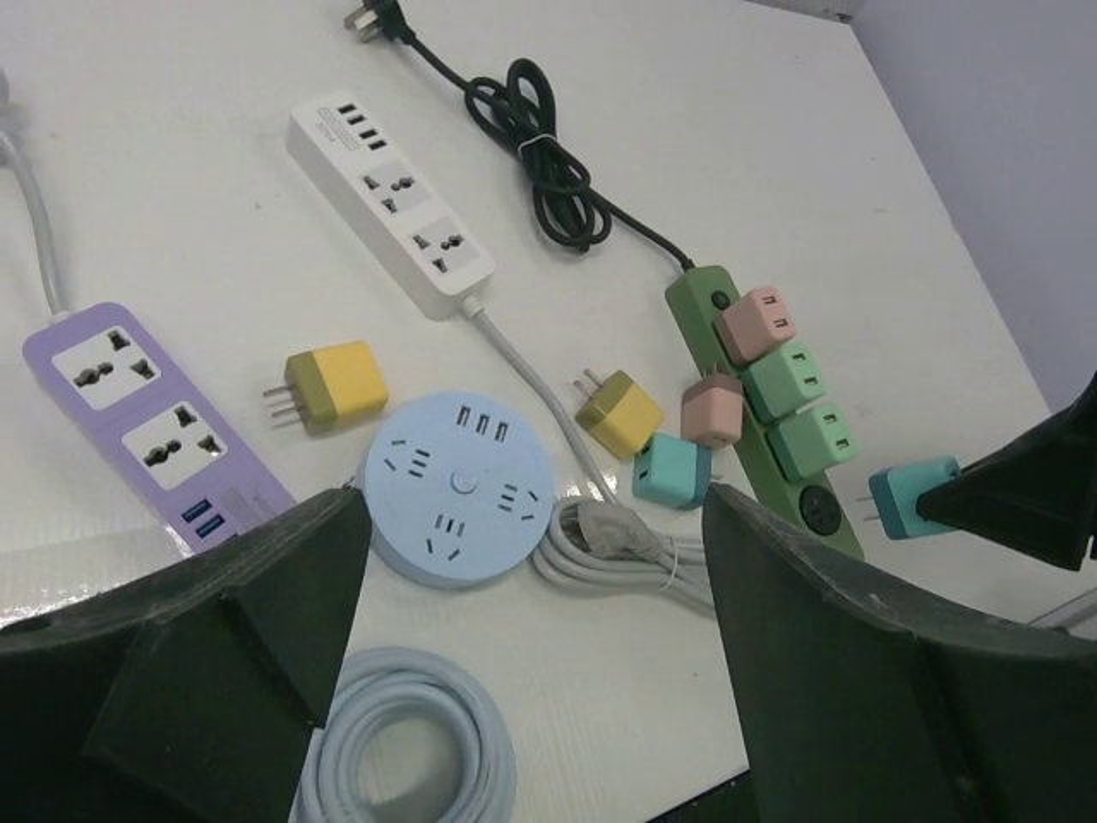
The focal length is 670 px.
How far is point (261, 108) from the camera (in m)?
0.44
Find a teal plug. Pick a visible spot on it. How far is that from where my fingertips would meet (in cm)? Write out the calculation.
Where the fingertips would meet: at (535, 490), depth ≈ 15.0 cm
Teal plug: at (672, 470), depth ≈ 43.3 cm
Ahead = object depth − fingertip depth = 43.3 − 15.0 = 28.3 cm
Right of the fingertips ≈ 8.0 cm
Down from the fingertips ≈ 1.8 cm
Straight-line distance = √(ahead² + right² + down²) = √(28.3² + 8.0² + 1.8²) = 29.5 cm
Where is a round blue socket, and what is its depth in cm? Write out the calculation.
Pixel: (455, 475)
Edge pixels: (435, 394), (480, 582)
Span in the image = √((480 − 435)² + (582 − 394)²) = 193 px
Real span ≈ 10.7 cm
Distance from the camera = focal length × real span ÷ span in the image = 670 × 10.7 ÷ 193 = 37.1 cm
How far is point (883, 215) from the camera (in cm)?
70.1
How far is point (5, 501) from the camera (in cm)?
30.4
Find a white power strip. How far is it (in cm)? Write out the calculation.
Pixel: (383, 196)
Edge pixels: (305, 105), (467, 296)
Span in the image = √((467 − 305)² + (296 − 105)²) = 250 px
Real span ≈ 15.9 cm
Distance from the camera = focal length × real span ÷ span in the image = 670 × 15.9 ÷ 250 = 42.6 cm
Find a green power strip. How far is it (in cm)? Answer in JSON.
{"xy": [703, 292], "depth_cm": 50.3}
